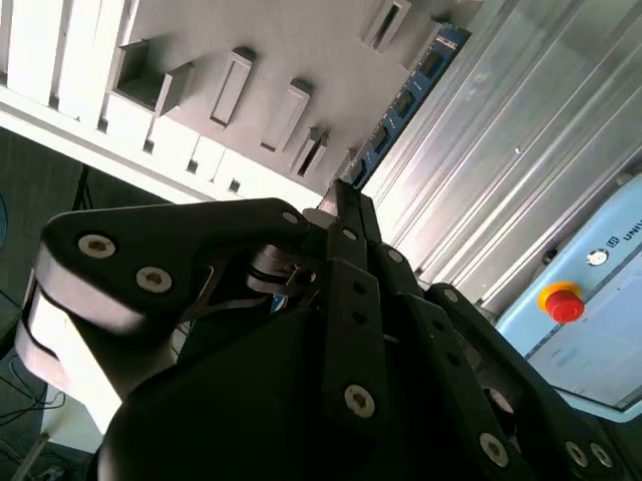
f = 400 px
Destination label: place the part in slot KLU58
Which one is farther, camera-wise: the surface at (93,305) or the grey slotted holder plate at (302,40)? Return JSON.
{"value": "grey slotted holder plate at (302,40)"}

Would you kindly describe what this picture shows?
A black robotic gripper reaches over a metal work surface with a slotted grey plate, a narrow blue circuit board and a light blue handheld controller nearby.

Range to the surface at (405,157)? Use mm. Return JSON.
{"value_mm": 333}

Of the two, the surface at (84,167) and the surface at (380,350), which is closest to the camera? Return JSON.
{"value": "surface at (380,350)"}

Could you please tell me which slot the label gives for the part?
The label gives slot KLU58.

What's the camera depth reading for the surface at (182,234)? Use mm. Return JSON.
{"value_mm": 89}

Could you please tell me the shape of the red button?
Round

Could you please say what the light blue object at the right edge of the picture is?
A robot control pendant

